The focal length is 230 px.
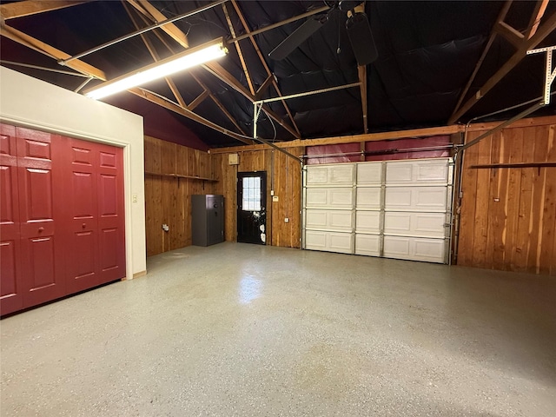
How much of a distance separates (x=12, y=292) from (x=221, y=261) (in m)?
2.67

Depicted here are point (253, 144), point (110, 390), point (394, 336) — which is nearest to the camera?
point (110, 390)

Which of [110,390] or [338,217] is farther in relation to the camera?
[338,217]

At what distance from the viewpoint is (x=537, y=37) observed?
2018mm

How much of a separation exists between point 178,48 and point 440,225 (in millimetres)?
5435

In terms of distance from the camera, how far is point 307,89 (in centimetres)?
372

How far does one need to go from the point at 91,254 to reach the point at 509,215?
6670 mm

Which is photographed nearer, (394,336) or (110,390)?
(110,390)

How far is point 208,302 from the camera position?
8.93 ft

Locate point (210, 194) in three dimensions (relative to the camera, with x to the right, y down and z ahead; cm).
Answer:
(-190, -40, 643)

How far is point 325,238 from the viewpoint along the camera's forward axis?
5434 millimetres

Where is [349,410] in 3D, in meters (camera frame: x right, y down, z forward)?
(0.43, 1.21, 1.37)

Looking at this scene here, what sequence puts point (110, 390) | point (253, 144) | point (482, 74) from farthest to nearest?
point (253, 144), point (482, 74), point (110, 390)

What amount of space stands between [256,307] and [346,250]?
10.4 feet

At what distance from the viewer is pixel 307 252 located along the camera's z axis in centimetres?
537

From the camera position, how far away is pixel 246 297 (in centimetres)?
288

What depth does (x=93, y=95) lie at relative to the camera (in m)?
2.88

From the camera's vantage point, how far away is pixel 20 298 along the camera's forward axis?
2.41m

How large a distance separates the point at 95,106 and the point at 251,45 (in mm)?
2199

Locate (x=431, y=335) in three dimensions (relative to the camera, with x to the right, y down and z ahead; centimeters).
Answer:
(143, 119, 212)

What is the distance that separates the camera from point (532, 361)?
5.86 feet

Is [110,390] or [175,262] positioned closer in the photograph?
[110,390]

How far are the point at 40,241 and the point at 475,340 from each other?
4.54 m
